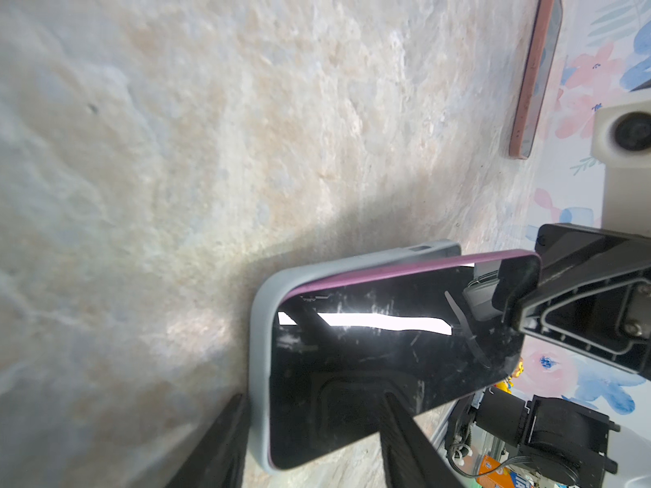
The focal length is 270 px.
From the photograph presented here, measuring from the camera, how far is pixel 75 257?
5.5 cm

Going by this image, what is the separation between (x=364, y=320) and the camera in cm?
10.1

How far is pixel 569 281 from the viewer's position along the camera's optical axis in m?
0.15

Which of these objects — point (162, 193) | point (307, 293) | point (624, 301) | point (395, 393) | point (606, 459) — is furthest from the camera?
point (606, 459)

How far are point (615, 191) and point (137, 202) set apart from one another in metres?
0.25

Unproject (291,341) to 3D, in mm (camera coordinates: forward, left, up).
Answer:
(87, 11, -30)

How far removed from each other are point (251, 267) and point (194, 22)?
0.200 ft

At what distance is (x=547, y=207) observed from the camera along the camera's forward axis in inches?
23.19

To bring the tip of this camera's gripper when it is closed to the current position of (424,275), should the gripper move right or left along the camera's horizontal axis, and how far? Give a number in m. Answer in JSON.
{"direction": "right", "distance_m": 0.045}

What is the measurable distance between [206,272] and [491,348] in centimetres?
15.1

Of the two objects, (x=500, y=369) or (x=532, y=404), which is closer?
(x=500, y=369)

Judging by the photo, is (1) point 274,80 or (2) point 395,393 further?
(2) point 395,393

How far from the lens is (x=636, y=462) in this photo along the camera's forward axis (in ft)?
1.00

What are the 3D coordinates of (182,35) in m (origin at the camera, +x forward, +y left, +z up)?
(0.062, 0.033, 0.045)

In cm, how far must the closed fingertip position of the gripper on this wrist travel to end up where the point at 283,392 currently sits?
1.2

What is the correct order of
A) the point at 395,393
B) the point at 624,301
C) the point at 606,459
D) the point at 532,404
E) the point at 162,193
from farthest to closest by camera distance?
1. the point at 532,404
2. the point at 606,459
3. the point at 624,301
4. the point at 395,393
5. the point at 162,193

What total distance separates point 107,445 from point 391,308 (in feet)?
0.31

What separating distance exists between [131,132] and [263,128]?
35mm

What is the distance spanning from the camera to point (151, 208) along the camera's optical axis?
0.208 ft

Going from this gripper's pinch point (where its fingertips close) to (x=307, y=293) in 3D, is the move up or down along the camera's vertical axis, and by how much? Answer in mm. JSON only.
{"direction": "up", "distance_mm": 38}

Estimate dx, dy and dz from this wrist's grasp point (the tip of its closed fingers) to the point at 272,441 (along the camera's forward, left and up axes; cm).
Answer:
(-0.3, 1.3, -0.9)

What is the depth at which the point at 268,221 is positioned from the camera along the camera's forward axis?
89 millimetres

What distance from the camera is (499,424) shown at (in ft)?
1.28

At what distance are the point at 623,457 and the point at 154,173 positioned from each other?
1.662 ft

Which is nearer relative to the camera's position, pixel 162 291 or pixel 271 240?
pixel 162 291

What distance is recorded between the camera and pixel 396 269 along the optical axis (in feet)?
0.35

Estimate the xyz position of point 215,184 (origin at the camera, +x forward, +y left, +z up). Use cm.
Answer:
(7.4, 3.0, 1.5)
